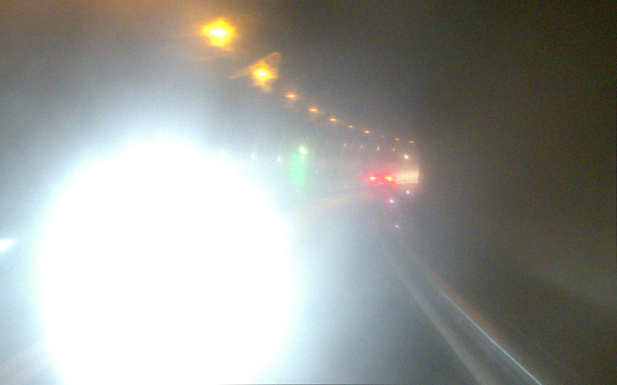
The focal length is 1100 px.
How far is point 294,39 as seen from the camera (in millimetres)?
29380

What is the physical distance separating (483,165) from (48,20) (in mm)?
9956

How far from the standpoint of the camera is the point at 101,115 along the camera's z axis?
110 feet

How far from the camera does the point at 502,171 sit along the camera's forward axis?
19.2 metres

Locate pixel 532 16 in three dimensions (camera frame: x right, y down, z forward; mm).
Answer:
(3042, -2299, 14790)

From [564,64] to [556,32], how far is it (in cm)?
40

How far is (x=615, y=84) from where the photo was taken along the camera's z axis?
36.8 feet

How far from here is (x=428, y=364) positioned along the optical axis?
9.04 metres

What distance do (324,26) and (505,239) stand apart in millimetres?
10513

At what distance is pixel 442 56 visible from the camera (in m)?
26.8

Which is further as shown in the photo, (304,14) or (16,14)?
(304,14)

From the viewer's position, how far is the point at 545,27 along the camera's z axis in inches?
560

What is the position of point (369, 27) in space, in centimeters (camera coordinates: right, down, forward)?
(151, -387, 2653)

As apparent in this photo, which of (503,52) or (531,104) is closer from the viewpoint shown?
(531,104)

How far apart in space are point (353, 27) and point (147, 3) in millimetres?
5646

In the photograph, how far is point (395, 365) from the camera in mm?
8893

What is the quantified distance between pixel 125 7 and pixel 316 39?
7.15 meters

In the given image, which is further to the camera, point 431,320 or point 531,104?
point 531,104

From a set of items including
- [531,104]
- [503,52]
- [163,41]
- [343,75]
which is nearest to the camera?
[531,104]

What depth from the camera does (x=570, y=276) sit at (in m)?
12.5

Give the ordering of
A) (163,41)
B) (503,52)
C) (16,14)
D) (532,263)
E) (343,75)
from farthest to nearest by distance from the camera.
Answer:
(343,75)
(163,41)
(16,14)
(503,52)
(532,263)

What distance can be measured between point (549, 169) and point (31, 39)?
1421 centimetres

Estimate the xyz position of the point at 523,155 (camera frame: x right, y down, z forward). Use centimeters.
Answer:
(327, -50, 1664)
